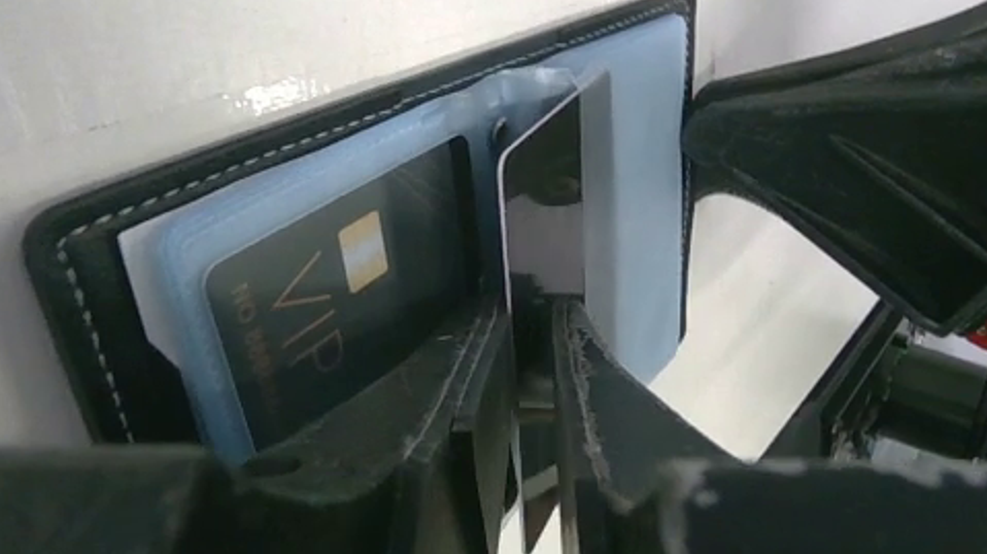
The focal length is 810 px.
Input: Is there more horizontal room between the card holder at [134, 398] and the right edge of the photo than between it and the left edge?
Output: yes
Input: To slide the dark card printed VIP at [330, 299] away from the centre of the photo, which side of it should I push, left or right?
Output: right
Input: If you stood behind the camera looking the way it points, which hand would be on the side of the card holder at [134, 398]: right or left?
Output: left
